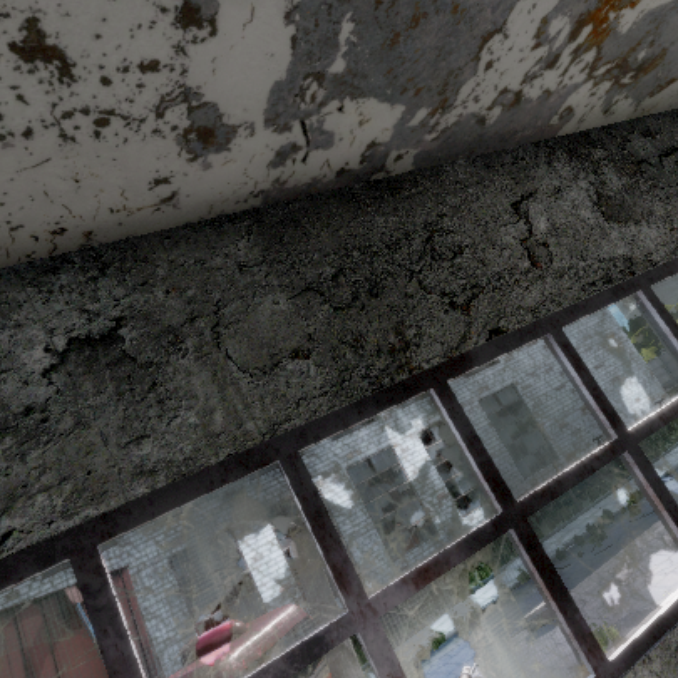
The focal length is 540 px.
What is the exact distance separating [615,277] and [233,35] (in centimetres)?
403

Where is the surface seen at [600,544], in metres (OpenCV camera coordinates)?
(8.42, 6.60, 16.48)

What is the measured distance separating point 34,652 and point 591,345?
111 ft

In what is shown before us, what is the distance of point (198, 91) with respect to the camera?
10.5ft

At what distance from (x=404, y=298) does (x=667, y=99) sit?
4.72m

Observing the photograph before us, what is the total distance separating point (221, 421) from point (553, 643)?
459 inches

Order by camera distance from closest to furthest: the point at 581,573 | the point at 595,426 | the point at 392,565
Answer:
1. the point at 581,573
2. the point at 392,565
3. the point at 595,426

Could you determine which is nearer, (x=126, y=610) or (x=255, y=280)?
(x=255, y=280)

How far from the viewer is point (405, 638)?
61.9 ft

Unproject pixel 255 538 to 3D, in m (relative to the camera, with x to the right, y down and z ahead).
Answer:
(-3.75, 9.26, 25.53)

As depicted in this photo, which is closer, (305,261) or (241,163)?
(241,163)

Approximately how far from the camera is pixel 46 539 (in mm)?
3239

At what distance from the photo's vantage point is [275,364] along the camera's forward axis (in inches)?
155

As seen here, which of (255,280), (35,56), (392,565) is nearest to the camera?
(35,56)

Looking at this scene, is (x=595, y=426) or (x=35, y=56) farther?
(x=595, y=426)

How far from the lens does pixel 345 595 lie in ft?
11.2

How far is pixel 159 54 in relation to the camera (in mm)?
2901

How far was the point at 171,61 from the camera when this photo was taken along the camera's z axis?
117 inches

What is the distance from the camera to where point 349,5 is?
3.11 m

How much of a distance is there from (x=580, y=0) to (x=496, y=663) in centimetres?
1350

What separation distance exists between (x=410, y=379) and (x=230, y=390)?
1.36m

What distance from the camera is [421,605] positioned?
21.2 m

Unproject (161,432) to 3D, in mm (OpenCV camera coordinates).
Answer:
(-1116, 599, 3572)
